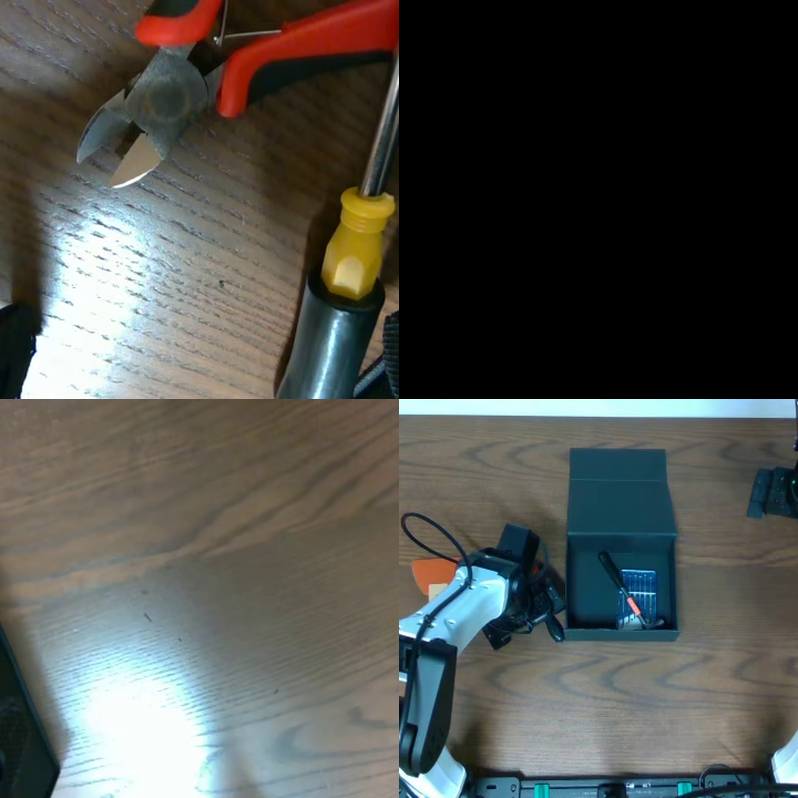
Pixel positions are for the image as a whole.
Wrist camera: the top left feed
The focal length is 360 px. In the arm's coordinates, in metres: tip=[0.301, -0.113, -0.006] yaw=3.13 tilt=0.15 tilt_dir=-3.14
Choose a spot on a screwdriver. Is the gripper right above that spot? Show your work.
Screwdriver: at (352, 276)
Spot straight below the gripper: (203, 308)
Error right in the image: about 0.032 m
Error up in the image: about 0.021 m
Image right, in the arm's axes = (cos(yaw), sin(yaw)) = (cos(3.13), sin(3.13)) = (-1.000, 0.012)
Image up, in the arm's axes = (-sin(yaw), cos(yaw)) = (-0.012, -1.000)
Move = error right * image right + error up * image up = 0.032 * (-1.000, 0.012) + 0.021 * (-0.012, -1.000) = (-0.032, -0.021) m
Goal = tip + move = (0.301, -0.113) + (-0.032, -0.021) = (0.269, -0.134) m
Length of the move = sqrt((-0.032)^2 + (-0.021)^2) = 0.038 m
Lined up (within 0.02 m)? 0.038 >= 0.02, so no
